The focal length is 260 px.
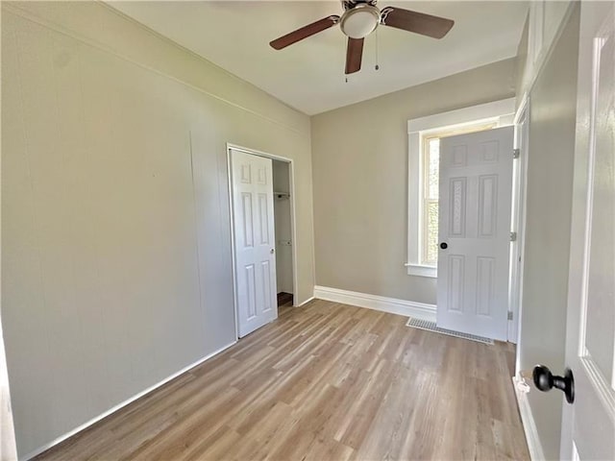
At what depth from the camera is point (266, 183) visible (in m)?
3.15

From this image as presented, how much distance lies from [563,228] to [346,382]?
175cm

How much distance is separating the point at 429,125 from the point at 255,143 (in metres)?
1.96

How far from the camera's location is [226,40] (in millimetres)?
2146

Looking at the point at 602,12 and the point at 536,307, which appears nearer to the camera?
the point at 602,12

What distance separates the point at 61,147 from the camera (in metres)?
1.56

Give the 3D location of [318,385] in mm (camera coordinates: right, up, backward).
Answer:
(87, -1223, -2061)

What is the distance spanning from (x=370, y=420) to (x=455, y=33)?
2.99m

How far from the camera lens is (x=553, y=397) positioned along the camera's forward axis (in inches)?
46.0

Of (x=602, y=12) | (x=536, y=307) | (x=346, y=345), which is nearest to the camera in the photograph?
(x=602, y=12)

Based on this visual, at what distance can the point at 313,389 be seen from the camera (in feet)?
6.61

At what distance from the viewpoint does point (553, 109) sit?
4.11ft

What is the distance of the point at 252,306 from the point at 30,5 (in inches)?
108

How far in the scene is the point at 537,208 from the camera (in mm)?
1520

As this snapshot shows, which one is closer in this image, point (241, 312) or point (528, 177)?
point (528, 177)

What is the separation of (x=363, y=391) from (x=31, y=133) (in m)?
2.68

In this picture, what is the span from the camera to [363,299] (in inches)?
142

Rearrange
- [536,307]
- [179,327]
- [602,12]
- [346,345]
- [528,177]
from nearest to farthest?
[602,12]
[536,307]
[528,177]
[179,327]
[346,345]

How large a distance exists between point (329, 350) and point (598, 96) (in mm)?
2532

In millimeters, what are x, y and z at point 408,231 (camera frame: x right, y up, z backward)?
(1229, -17, -3168)

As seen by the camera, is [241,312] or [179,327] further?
[241,312]

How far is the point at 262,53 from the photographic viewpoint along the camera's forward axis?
2.33 meters

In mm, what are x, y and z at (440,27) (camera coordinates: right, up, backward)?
(809, 1236, -1590)
